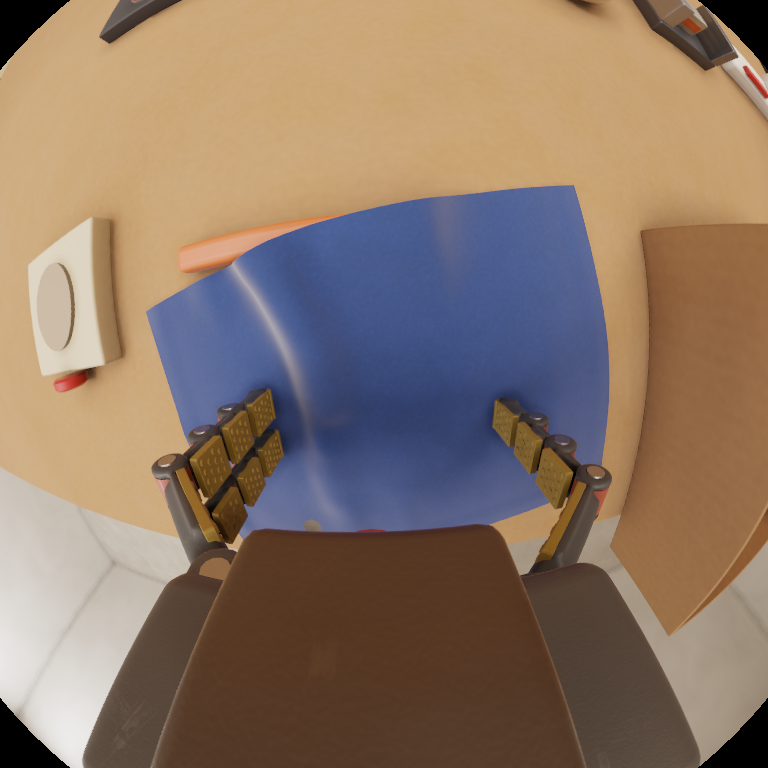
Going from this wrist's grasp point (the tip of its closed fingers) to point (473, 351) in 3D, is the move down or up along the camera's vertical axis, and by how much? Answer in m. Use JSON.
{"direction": "up", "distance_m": 0.038}

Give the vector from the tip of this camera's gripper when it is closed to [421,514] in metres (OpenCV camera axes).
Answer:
(0.025, 0.070, 0.025)

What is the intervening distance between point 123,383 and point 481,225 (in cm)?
26.1

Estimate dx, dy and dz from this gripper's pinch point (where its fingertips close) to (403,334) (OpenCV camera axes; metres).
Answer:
(0.010, -0.047, -0.013)

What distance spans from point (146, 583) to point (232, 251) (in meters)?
2.587

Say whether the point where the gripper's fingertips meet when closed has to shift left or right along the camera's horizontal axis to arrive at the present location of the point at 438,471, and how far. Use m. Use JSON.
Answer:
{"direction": "right", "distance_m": 0.034}

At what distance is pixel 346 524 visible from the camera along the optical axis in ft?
0.629

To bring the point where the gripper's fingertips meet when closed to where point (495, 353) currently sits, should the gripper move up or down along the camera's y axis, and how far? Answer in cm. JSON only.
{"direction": "up", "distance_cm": 3.8}

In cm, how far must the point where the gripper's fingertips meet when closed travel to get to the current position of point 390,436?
1.2

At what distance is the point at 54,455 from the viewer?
192 millimetres

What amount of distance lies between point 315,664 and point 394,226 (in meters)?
0.139

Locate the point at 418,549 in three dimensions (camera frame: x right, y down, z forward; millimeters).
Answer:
(4, 17, 28)

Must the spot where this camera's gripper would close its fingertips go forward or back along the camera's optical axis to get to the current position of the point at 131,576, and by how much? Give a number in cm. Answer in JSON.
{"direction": "forward", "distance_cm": 119.5}

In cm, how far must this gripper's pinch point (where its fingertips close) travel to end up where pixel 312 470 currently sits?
5.7

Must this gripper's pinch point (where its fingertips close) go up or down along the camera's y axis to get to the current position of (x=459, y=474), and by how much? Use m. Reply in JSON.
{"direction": "down", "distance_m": 0.038}

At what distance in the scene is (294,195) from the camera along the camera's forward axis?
0.131 meters

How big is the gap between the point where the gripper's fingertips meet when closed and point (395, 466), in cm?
3.3

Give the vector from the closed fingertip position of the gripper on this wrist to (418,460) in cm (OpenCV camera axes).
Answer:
(2.1, 2.6, 1.1)

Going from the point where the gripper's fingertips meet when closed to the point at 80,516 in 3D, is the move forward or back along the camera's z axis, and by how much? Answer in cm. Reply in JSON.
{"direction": "forward", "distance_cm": 106.5}

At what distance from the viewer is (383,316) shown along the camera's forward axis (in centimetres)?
15.0
